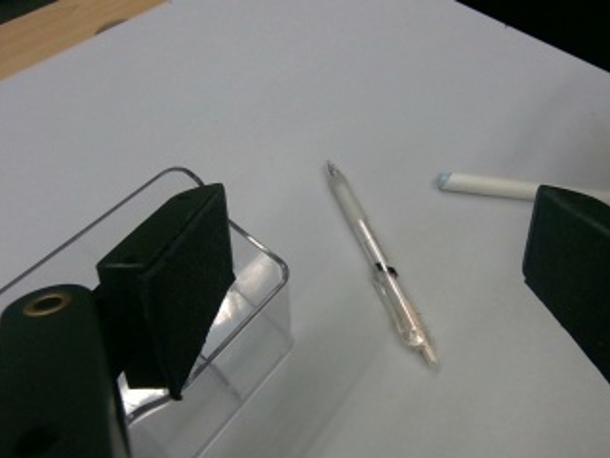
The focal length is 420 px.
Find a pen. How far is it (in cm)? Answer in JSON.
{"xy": [406, 319], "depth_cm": 23.6}
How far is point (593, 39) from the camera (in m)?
0.517
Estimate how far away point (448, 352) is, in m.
0.233
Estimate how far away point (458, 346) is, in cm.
23.5
